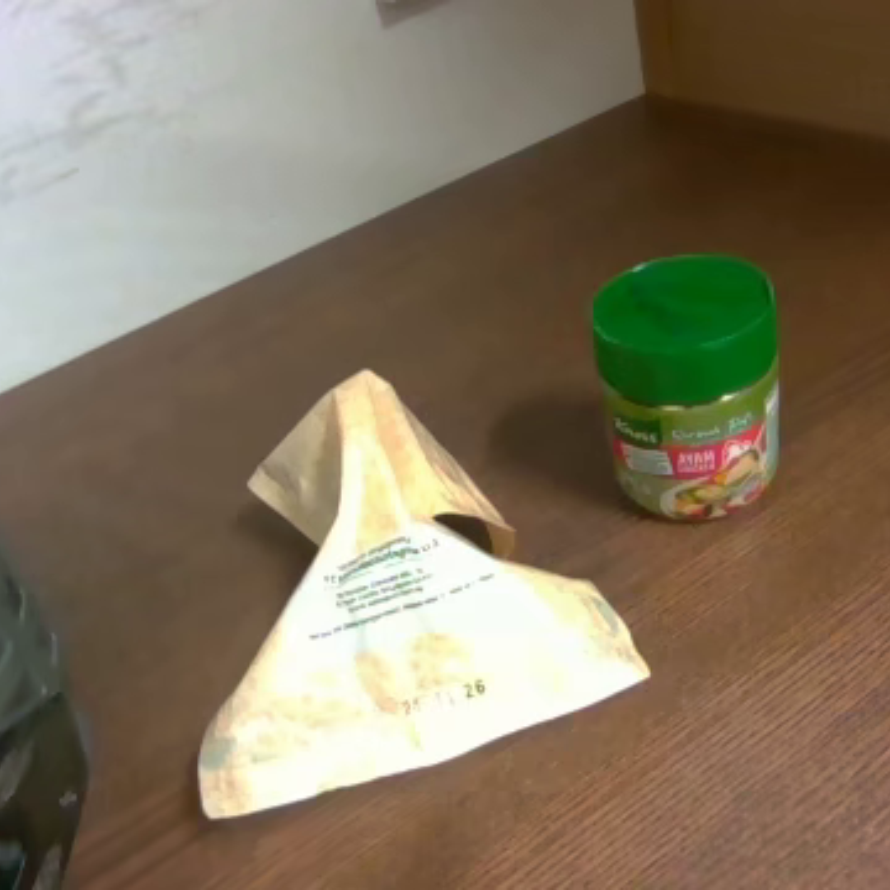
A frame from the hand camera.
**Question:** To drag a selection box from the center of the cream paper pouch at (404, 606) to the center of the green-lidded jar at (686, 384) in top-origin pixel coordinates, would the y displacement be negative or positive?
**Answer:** negative

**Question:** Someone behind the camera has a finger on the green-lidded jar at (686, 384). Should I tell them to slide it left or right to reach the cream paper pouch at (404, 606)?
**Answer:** left

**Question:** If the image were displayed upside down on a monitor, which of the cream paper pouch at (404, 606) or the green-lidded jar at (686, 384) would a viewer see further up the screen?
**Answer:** the cream paper pouch

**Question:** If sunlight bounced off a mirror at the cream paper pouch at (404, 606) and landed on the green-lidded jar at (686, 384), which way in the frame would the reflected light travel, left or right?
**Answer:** right

